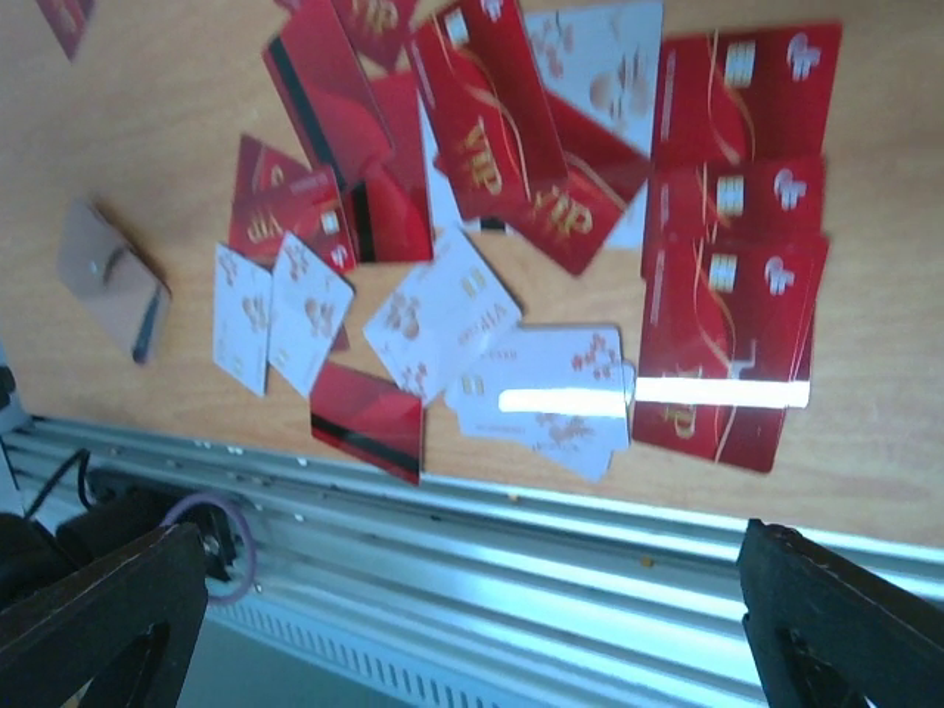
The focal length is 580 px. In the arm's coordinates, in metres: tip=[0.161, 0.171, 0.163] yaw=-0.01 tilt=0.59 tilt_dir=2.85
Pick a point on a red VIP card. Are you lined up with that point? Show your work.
Red VIP card: pixel (742, 96)
Spot straight below the gripper: (693, 339)
Gap right in the picture ≈ 0.007 m
Gap up in the picture ≈ 0.085 m
Picture right, in the arm's axes = (cos(yaw), sin(yaw)) = (cos(-0.01), sin(-0.01)) = (1.000, -0.010)
Picture up, in the arm's axes = (-sin(yaw), cos(yaw)) = (0.010, 1.000)
Move = gap right × picture right + gap up × picture up = 0.007 × (1.000, -0.010) + 0.085 × (0.010, 1.000) = (0.008, 0.085) m
Goal = tip + move = (0.161, 0.171) + (0.008, 0.085) = (0.169, 0.256) m
Length of the move = √(0.008² + 0.085²) = 0.085 m
Lined up (within 0.02 m)? 0.085 ≥ 0.02, so no
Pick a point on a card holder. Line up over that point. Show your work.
Card holder: pixel (99, 266)
Spot straight below the gripper: (693, 339)
Gap right in the picture ≈ -0.391 m
Gap up in the picture ≈ 0.001 m
Picture right, in the arm's axes = (cos(yaw), sin(yaw)) = (cos(-0.01), sin(-0.01)) = (1.000, -0.010)
Picture up, in the arm's axes = (-sin(yaw), cos(yaw)) = (0.010, 1.000)
Move = gap right × picture right + gap up × picture up = -0.391 × (1.000, -0.010) + 0.001 × (0.010, 1.000) = (-0.391, 0.005) m
Goal = tip + move = (0.161, 0.171) + (-0.391, 0.005) = (-0.230, 0.176) m
Length of the move = √((-0.391)² + 0.005²) = 0.391 m
Lined up to begin with (within 0.02 m)? 0.391 ≥ 0.02, so no
